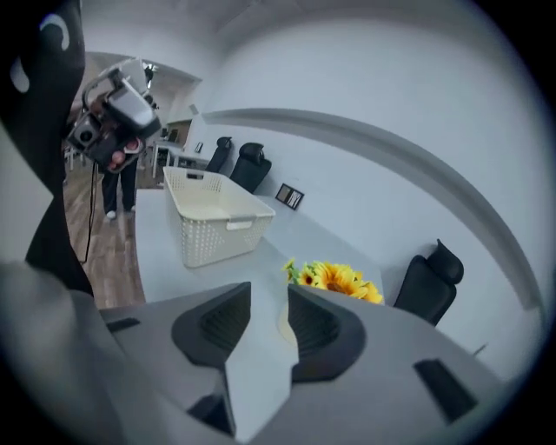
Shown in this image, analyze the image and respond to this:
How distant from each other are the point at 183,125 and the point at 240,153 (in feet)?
9.409

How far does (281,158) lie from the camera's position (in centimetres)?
105.2

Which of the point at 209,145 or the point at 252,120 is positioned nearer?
the point at 252,120

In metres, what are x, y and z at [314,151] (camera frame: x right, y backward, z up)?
(0.301, -0.873, 0.514)

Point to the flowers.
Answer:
(339, 279)

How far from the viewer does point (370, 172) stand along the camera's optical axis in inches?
26.45

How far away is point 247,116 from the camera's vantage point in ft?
4.098

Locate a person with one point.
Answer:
(117, 169)

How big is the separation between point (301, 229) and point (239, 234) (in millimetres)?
474

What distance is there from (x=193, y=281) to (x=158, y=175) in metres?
3.226

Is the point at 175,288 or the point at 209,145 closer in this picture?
the point at 175,288

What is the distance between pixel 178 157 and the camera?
1.350 meters

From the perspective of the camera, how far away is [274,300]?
0.271 metres

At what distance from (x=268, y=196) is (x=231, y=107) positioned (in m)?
1.208

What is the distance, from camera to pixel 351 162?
2.410 feet

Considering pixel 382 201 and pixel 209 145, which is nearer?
pixel 382 201

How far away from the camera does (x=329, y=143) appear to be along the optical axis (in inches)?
31.55

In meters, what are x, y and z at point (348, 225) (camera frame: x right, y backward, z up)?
(0.489, -0.788, -0.025)

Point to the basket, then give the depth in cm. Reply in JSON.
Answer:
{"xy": [216, 224], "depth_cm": 22.6}

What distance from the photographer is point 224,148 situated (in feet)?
4.351
